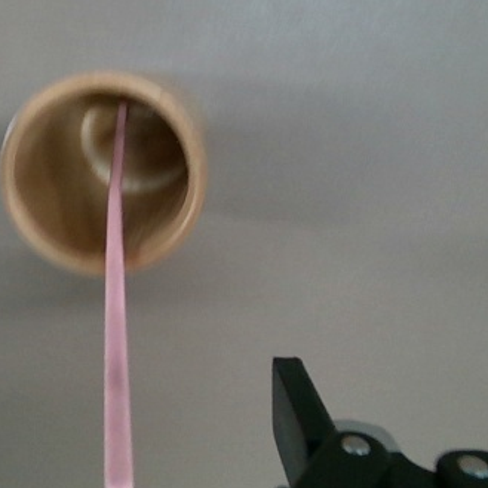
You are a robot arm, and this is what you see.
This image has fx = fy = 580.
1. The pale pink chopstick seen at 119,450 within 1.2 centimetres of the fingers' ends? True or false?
False.
